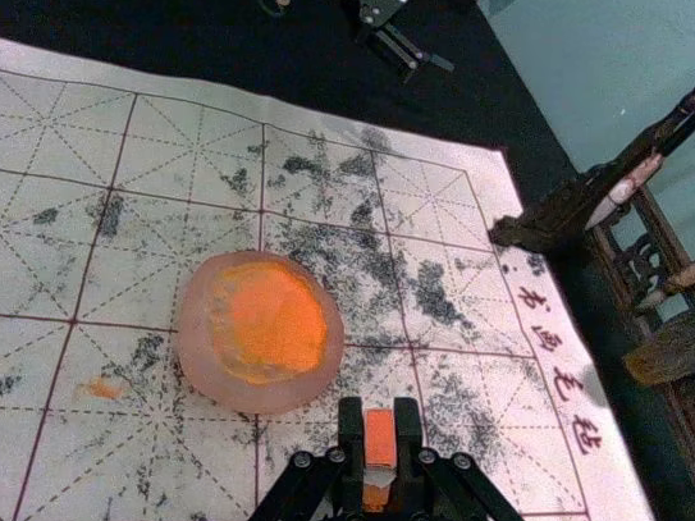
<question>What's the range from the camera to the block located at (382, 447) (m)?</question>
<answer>Looks like 0.154 m.</answer>
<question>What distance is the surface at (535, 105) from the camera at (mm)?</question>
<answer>Roughly 622 mm.</answer>
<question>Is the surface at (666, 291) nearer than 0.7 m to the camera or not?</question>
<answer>Yes.</answer>
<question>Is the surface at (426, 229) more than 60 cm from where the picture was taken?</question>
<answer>No.</answer>
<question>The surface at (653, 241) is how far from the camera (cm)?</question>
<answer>Its depth is about 32.9 cm.</answer>
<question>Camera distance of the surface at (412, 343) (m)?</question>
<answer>Approximately 0.330 m.</answer>
